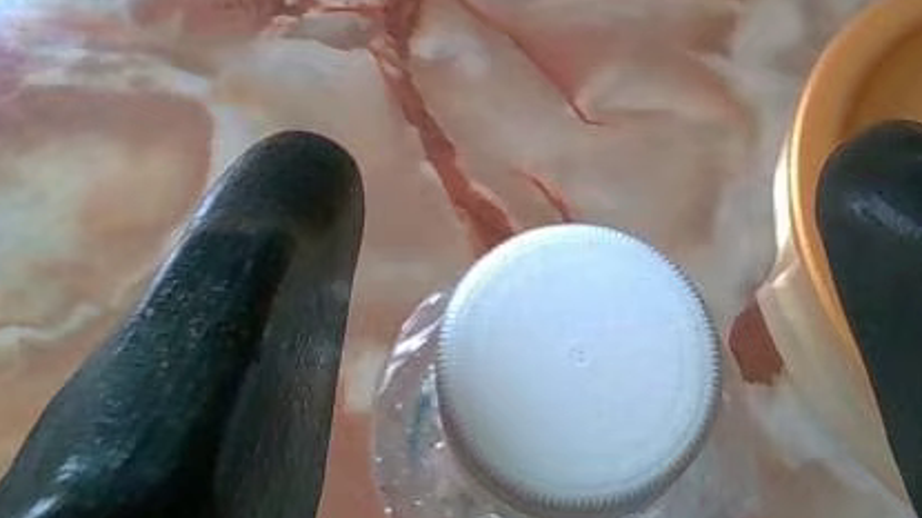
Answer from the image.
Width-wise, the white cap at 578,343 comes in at 0.03 metres.
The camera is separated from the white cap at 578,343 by 0.09 metres.
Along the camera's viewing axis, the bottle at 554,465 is 0.08 metres out.
